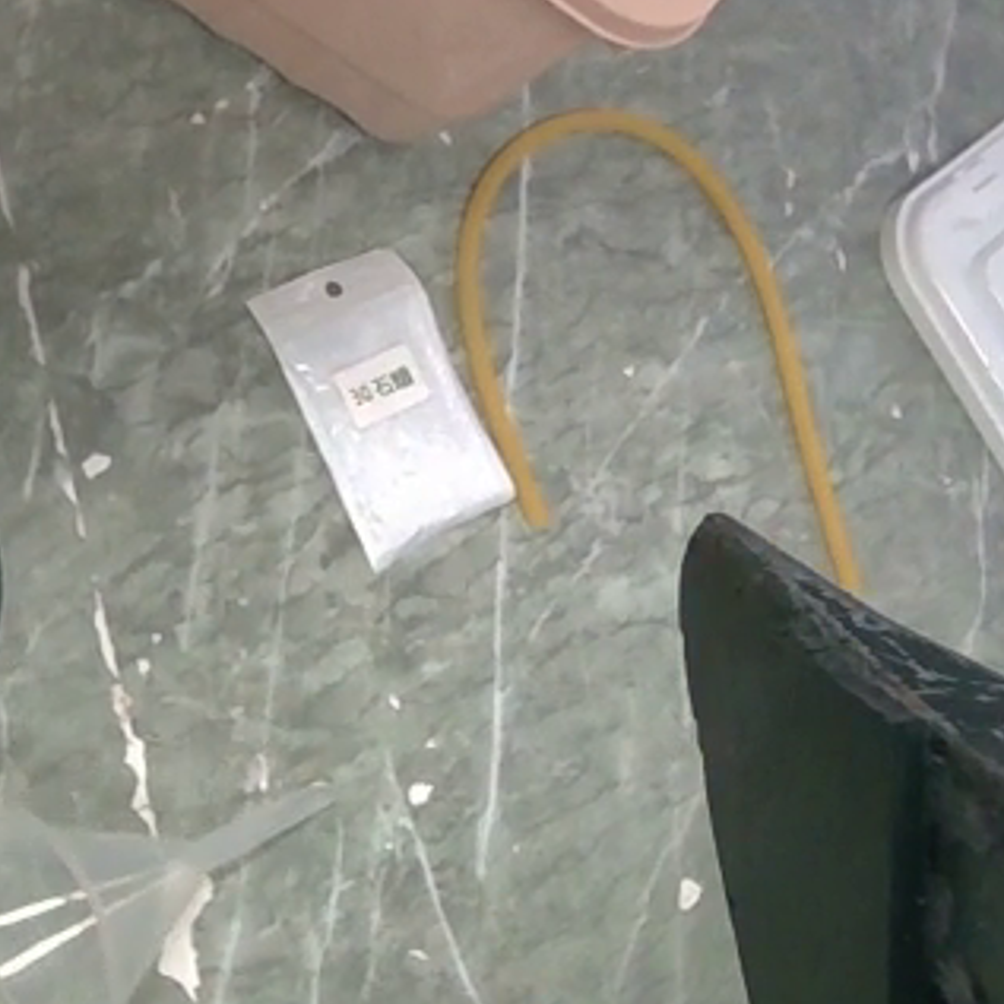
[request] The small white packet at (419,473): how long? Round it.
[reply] 0.09 m
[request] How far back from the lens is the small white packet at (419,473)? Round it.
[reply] 0.45 m
